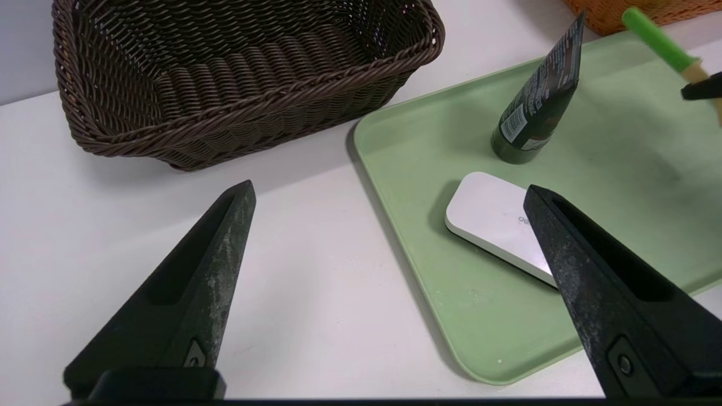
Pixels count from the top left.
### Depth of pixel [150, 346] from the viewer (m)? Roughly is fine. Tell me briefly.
I'd say 0.06 metres.

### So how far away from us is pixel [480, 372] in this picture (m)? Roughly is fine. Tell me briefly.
About 0.27 metres.

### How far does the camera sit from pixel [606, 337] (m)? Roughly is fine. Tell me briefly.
Roughly 0.08 metres from the viewpoint.

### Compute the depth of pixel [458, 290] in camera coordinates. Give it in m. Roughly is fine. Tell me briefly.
About 0.30 metres.

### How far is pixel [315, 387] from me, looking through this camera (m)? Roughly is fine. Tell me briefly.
Maybe 0.27 metres.

